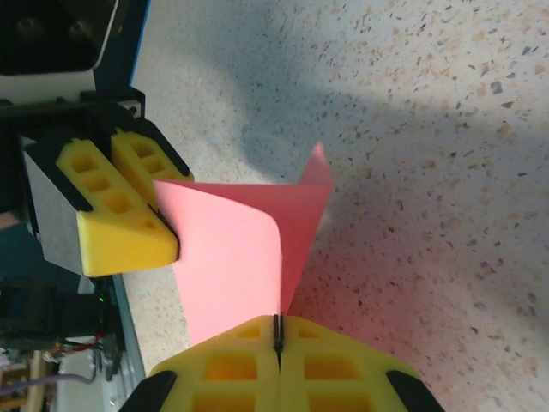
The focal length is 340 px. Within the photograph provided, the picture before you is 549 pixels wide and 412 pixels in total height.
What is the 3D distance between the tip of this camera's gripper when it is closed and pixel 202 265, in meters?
0.055

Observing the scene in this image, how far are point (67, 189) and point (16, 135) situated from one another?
0.039 metres

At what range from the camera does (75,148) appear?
0.139 m

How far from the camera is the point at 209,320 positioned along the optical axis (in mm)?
146

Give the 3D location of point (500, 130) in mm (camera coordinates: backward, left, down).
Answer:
(-110, -74, -26)

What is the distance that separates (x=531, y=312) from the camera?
0.320ft

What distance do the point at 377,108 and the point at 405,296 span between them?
83 mm

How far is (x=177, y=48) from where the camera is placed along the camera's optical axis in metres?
0.407

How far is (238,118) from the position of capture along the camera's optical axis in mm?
258

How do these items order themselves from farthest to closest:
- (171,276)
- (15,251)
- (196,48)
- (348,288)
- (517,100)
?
(15,251), (196,48), (171,276), (348,288), (517,100)

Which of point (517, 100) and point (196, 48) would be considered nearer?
point (517, 100)

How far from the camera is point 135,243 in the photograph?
0.441ft

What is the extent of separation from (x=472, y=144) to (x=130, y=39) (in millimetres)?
694

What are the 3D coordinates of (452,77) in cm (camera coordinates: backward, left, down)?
(-12.5, -6.6, -5.0)

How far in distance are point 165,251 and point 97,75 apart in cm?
64.2

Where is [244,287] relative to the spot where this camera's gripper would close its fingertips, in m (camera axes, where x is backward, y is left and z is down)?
(-0.029, 0.013, -0.006)

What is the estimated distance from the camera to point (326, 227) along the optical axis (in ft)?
0.555

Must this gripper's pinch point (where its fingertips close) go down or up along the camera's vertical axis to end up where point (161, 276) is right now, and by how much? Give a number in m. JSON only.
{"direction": "down", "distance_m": 0.036}

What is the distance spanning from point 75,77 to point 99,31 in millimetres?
33

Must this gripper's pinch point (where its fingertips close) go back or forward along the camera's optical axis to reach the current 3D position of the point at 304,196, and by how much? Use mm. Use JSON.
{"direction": "forward", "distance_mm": 33}

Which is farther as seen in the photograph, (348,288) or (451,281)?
(348,288)

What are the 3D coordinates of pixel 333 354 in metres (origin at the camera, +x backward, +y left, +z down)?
(-0.070, -0.012, 0.030)

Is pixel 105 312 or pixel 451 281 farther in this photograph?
pixel 105 312

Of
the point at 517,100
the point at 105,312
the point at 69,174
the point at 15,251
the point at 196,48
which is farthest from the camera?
the point at 15,251

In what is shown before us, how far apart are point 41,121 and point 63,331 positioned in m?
0.411

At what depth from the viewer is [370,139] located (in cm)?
15.3

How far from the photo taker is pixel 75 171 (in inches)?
5.42
